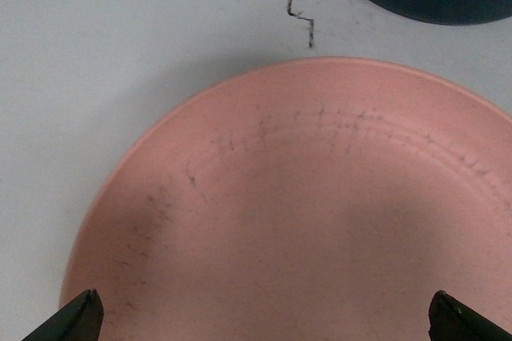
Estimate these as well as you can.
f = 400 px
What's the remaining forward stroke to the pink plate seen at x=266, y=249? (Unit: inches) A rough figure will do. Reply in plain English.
Around 3 inches forward.
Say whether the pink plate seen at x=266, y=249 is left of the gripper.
no
